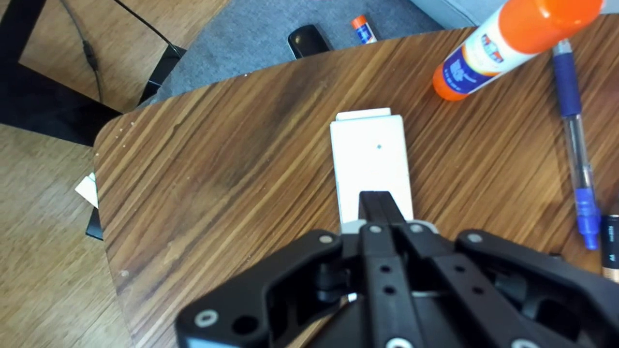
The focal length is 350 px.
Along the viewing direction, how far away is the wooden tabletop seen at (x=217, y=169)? 8.9 in
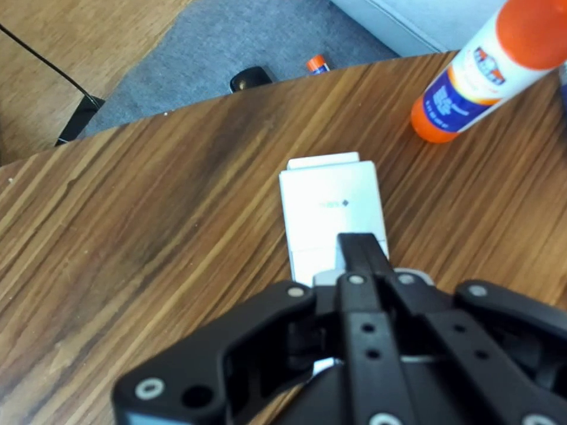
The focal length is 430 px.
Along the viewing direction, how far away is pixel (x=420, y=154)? 8.4 in
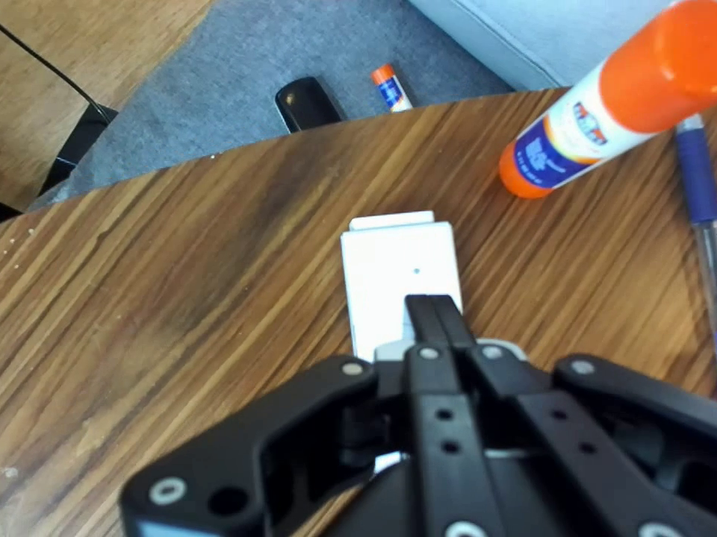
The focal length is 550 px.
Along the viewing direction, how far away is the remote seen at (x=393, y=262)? 8.3 in
